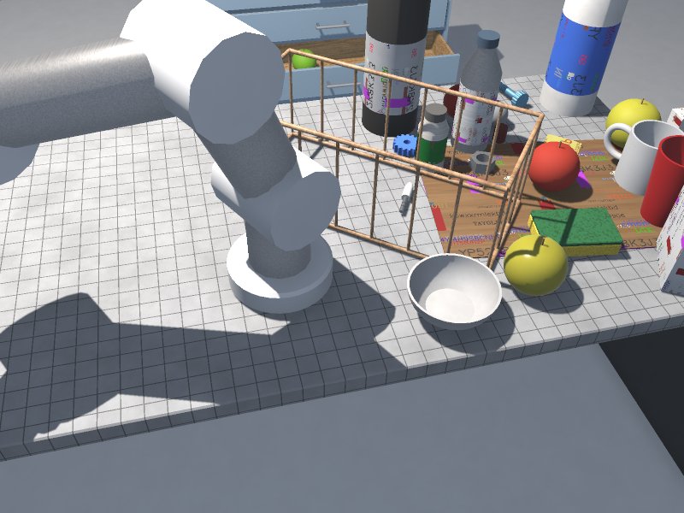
(1) Is the bowl near (453, 291) farther from the camera than the nut near (480, 162), or is it the other way around? Use a full sentence.
Solution: Of the bowl near (453, 291) and the nut near (480, 162), the camera is farther from the nut.
(2) Is the spot at (338, 461) farther from the camera than the sponge near (578, 230), or is it the other way around? Use a full sentence.
Solution: Of the spot at (338, 461) and the sponge near (578, 230), the camera is farther from the spot at (338, 461).
(3) Is the plug near (406, 196) farther from the camera than the spot at (505, 93), or is it the other way around? Use a full sentence.
Solution: Of the plug near (406, 196) and the spot at (505, 93), the camera is farther from the spot at (505, 93).
(4) Is the spot at (256, 83) farther from the camera than the spot at (573, 144), or is it the other way around? Use a full sentence.
Solution: Of the spot at (256, 83) and the spot at (573, 144), the camera is farther from the spot at (573, 144).
(5) Is the spot at (618, 165) farther from the camera than the spot at (244, 290), or is it the other way around? Use a full sentence.
Solution: Of the spot at (618, 165) and the spot at (244, 290), the camera is farther from the spot at (618, 165).
(6) camera to the spot at (462, 148) distance pls
Use a full sentence.
Solution: Looking through the camera, the spot at (462, 148) is about 39.9 inches away.
(7) How much is the distance from the spot at (573, 144) to the spot at (338, 461)? Reply in plain English.
Solution: Straight-line distance, the spot at (573, 144) to the spot at (338, 461): 36.4 inches.
